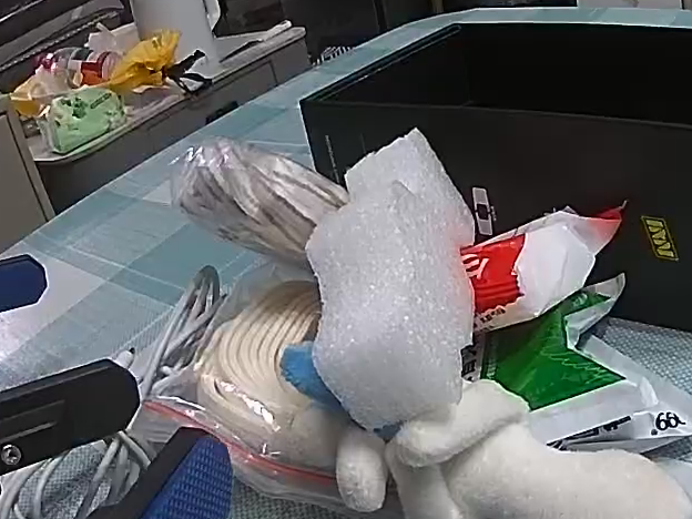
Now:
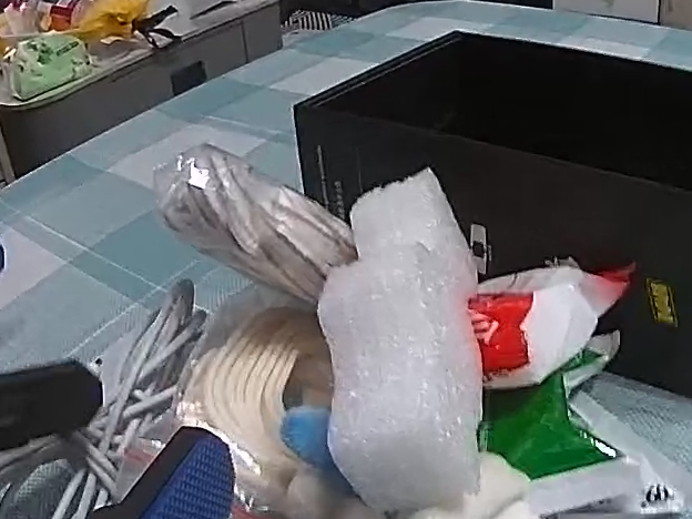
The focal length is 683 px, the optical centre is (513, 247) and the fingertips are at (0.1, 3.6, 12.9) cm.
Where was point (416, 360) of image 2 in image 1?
[391, 279]
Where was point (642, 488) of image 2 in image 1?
[649, 413]
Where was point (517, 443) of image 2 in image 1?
[520, 375]
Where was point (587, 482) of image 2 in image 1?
[590, 408]
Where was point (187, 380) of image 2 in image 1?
[208, 349]
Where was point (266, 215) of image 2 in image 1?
[265, 180]
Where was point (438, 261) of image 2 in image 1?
[421, 202]
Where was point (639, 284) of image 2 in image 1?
[633, 221]
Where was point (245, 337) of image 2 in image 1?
[260, 307]
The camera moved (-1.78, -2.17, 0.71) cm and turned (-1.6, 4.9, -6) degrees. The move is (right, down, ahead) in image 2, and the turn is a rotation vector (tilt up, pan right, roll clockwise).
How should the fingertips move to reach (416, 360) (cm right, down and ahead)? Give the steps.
Match in image 1: (391, 279)
Lens distortion: small
With the camera's turn undone = (391, 279) rotated by (1.6, -4.9, 6) degrees = (328, 244)
Shift in y = 244 − 360 = -116 px
Pixels from centre = 244 − 247 = -3 px
Depth = (focal length × move down − pixels from centre × move ahead) / shift = (683 × (-2.17) − (-3) × 0.71) / (-116) = (-1482.11 − (-2.13)) / (-116) = -1479.98 / (-116) = 12.8 cm
Right of the camera = (x − centre x) × depth / focal length = (416 − 513) × 12.8 / 683 = -1.8 cm
Down from the camera = (y − centre y) × depth / focal length = (360 − 247) × 12.8 / 683 = 2.1 cm
From the fingertips = (right, down, depth) − fingertips = (-1.8, 2.1, 12.8) − (0.1, 3.6, 12.9) = (-1.9, -1.5, -0.1) cm
If I closed now, would that point be between the fingertips? maybe
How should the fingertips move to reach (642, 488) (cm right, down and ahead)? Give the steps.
Match in image 1: (649, 413)
Lens distortion: significant, but it mostly cancels in the depth
With the camera's turn undone = (649, 413) rotated by (1.6, -4.9, 6) degrees = (572, 401)
Shift in y = 401 − 488 = -87 px
Pixels from centre = 401 − 247 = 154 px
Depth = (focal length × move down − pixels from centre × move ahead) / shift = (683 × (-2.17) − 154 × 0.71) / (-87) = (-1482.11 − 109.34) / (-87) = -1591.45 / (-87) = 18.3 cm
Right of the camera ≈ 3.7 cm
Down from the camera ≈ 6.8 cm
From the fingertips = (right, down, depth) − fingertips = (3.7, 6.8, 18.3) − (0.1, 3.6, 12.9) = (3.6, 3.2, 5.4) cm
If I closed now, would that point be between the fingertips? no
